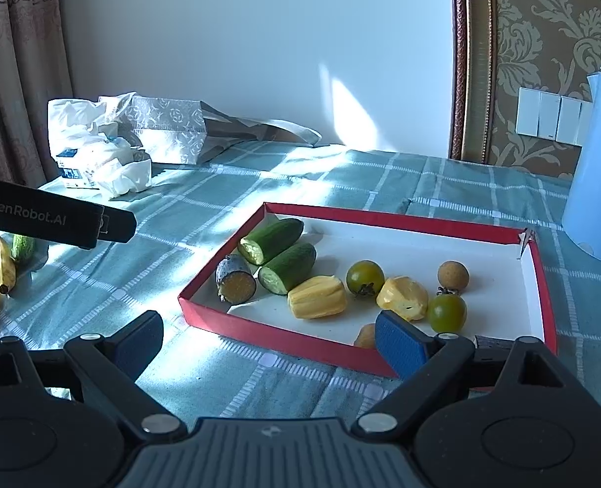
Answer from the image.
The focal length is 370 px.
Determine whether the spot at pixel (347, 68) is located at a distance greater than 300 millimetres from the camera. True or false?
Answer: true
Say how much deeper the spot at pixel (314, 0) sits than the spot at pixel (30, 306). In mm, please. Just the number.
Answer: 349
Distance of the spot at pixel (508, 336) from the lens? In mm, please. Just the number.
Answer: 283
Now find how far the spot at pixel (131, 27) is from the spot at pixel (456, 81). In mm, please. Just the number.
Answer: 924
Give me the depth of the spot at pixel (267, 107). In mm, please. Just the number.
Answer: 891
